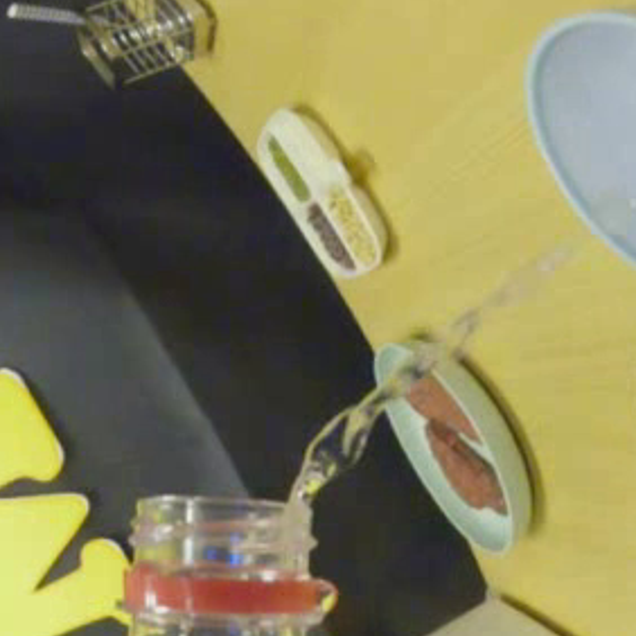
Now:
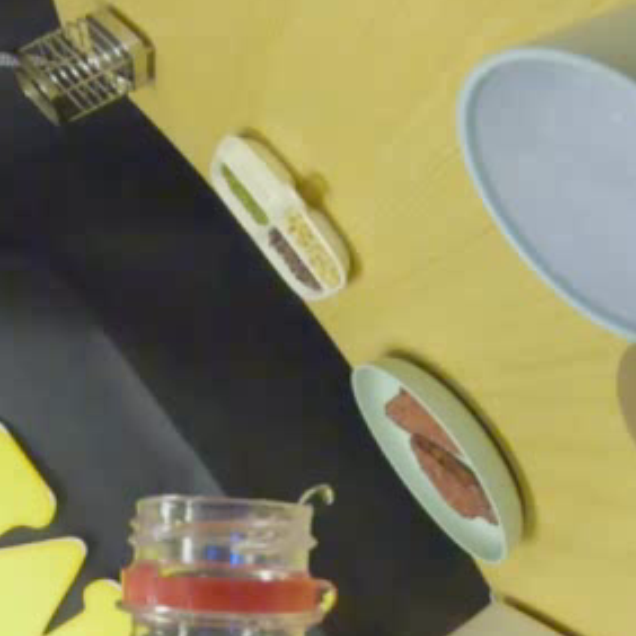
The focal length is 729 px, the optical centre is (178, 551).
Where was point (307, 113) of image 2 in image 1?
[361, 94]
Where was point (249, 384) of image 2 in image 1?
[270, 358]
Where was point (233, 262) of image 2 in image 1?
[265, 238]
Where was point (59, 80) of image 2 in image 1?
[119, 42]
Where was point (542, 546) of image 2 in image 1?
[546, 540]
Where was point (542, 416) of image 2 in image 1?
[562, 403]
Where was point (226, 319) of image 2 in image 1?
[255, 292]
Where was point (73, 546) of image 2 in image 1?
[76, 503]
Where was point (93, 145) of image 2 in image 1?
[139, 113]
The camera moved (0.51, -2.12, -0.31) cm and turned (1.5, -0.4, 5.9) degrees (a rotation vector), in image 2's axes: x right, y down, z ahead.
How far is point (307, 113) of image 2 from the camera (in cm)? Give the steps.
Same point in image 1: (361, 94)
Lens distortion: too large to triangulate
Depth by eye ≈ 33.9 cm
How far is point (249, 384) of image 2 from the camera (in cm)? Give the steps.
Same point in image 1: (270, 358)
Lens distortion: too large to triangulate
Depth by eye ≈ 78.9 cm
